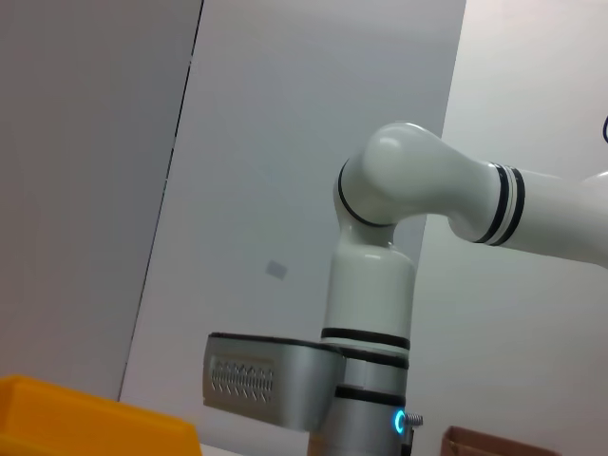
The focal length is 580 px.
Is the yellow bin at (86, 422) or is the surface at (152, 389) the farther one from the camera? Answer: the surface at (152, 389)
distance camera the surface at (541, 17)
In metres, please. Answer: 2.6 metres
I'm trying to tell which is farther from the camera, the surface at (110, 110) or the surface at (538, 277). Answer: the surface at (538, 277)
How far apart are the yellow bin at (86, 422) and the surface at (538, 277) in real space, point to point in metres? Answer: 2.4 metres
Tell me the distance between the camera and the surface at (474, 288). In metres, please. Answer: 2.6 metres
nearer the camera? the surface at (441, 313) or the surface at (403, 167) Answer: the surface at (403, 167)
